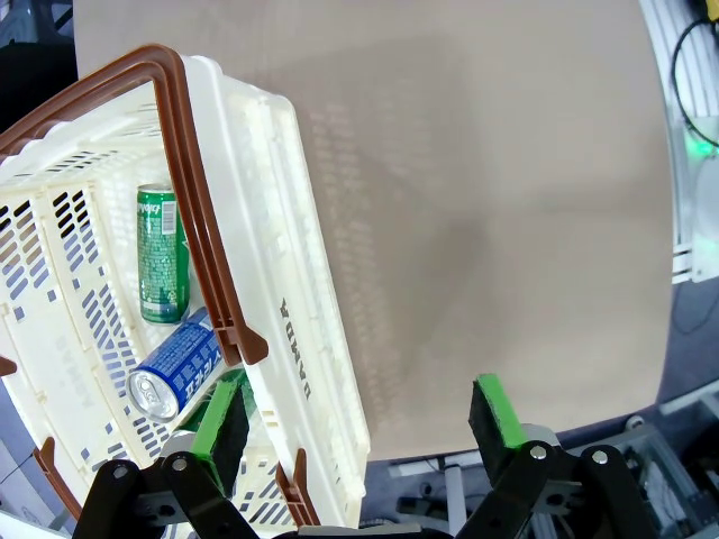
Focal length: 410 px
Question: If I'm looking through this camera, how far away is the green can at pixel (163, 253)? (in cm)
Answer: 34.3 centimetres

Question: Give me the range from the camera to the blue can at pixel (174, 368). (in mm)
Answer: 298 millimetres

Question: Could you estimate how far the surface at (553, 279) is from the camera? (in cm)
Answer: 35.8 centimetres

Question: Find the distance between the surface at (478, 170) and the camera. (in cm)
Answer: 33.7 centimetres

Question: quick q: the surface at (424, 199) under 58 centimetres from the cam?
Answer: yes

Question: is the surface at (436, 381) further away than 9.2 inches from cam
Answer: yes

